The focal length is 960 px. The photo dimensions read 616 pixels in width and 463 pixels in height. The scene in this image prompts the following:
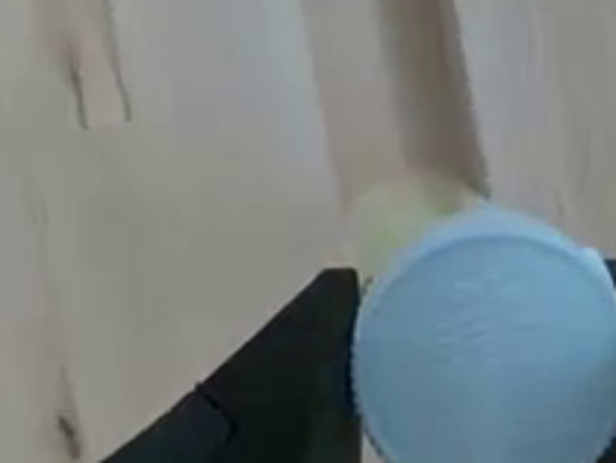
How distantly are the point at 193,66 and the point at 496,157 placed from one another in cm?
8.0

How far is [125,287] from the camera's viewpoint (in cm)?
22.9

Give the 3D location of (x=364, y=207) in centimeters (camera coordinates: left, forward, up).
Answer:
(-1.4, 22.9, 0.6)

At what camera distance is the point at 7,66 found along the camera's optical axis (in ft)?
0.734

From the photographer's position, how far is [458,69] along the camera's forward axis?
0.186 m

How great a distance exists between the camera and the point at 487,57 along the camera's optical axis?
0.181 metres

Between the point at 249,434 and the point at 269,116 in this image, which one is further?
the point at 269,116

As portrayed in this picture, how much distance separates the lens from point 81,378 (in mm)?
231

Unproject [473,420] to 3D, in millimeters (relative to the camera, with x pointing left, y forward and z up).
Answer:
(-15, 87, -17)

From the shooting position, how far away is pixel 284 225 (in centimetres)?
22.9

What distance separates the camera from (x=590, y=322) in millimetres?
86

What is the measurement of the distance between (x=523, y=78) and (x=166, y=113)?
0.087 m

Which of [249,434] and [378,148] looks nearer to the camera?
[249,434]

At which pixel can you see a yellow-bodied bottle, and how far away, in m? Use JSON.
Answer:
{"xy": [493, 361], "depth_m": 0.087}

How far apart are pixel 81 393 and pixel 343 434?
0.499 ft

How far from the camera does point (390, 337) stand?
8.7cm
